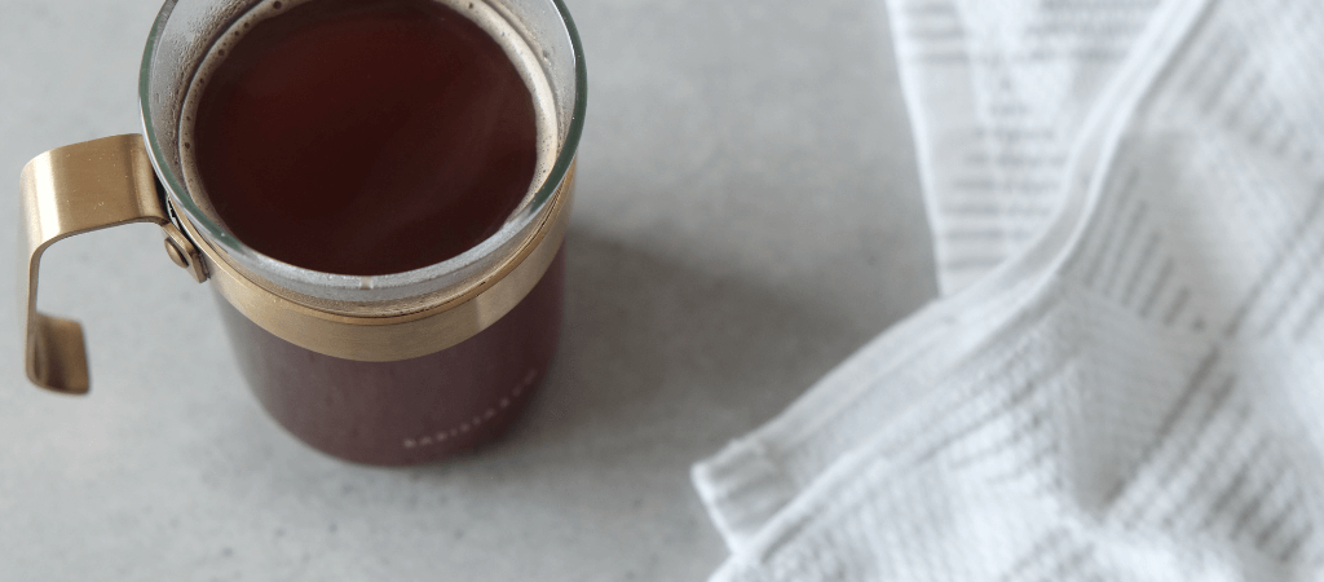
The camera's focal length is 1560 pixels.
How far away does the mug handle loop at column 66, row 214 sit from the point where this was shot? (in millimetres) 302 millimetres
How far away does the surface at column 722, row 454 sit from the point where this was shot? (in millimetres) 405 millimetres
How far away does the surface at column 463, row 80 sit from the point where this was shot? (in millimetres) 335 millimetres
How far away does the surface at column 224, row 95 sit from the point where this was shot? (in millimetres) 326 millimetres
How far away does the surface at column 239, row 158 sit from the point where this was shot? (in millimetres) 322 millimetres
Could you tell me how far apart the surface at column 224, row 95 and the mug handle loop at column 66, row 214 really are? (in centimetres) 4.3 centimetres
